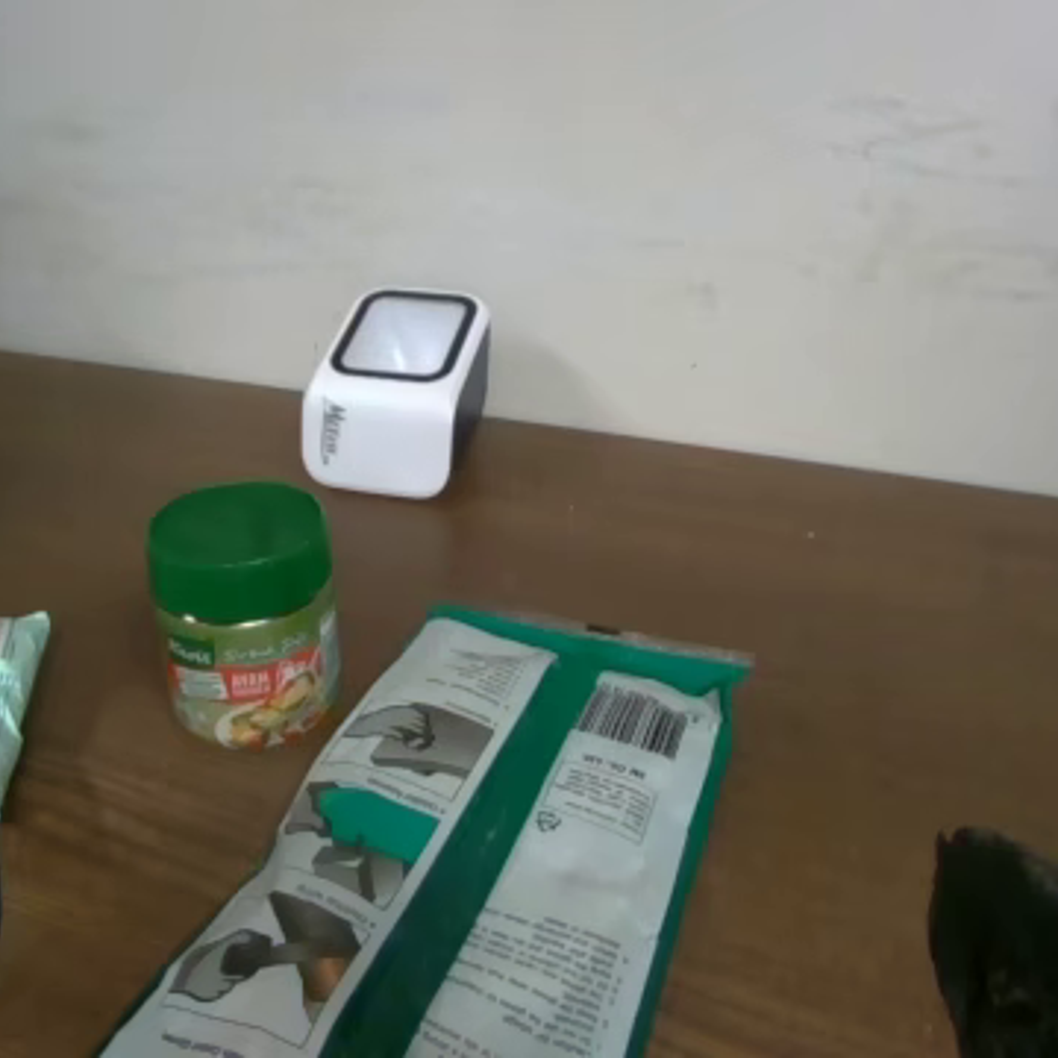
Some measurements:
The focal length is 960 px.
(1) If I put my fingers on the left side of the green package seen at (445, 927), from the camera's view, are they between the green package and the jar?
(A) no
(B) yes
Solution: (B)
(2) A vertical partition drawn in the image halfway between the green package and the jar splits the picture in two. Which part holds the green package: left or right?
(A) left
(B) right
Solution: (B)
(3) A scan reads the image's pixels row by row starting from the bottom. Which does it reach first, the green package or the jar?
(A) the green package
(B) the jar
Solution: (A)
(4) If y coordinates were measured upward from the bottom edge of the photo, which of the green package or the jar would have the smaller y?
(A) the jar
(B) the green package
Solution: (B)
